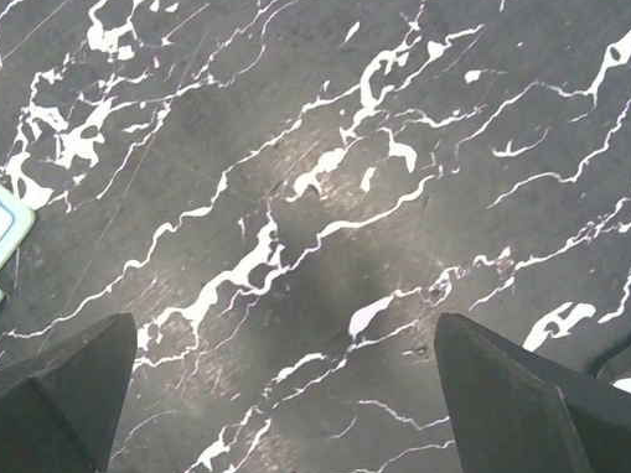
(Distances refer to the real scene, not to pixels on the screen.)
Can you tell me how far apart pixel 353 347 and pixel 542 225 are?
0.105 meters

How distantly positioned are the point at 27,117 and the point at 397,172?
0.588 feet

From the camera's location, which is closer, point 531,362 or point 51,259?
point 531,362

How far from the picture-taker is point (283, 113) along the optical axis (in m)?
0.255

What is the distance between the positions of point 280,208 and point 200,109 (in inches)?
2.38

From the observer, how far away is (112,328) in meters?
0.128

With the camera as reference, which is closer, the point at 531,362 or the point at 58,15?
the point at 531,362

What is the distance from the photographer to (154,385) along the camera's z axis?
0.839ft

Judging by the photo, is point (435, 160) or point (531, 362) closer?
point (531, 362)

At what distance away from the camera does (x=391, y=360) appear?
0.841 ft

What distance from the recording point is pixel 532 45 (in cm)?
25.5

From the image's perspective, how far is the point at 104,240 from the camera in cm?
25.5

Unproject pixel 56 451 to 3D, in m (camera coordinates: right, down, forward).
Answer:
(-0.048, 0.040, 0.095)

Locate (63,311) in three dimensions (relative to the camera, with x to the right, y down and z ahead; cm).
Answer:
(-12.3, 3.7, 25.5)

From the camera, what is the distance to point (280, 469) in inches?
10.10

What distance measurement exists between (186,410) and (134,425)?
0.027m

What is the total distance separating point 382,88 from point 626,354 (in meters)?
0.168

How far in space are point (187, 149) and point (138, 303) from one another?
0.078 meters

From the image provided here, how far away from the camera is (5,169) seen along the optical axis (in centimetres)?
25.4

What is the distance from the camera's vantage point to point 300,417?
256 millimetres

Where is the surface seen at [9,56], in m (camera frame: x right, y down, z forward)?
(-0.148, -0.087, 0.254)
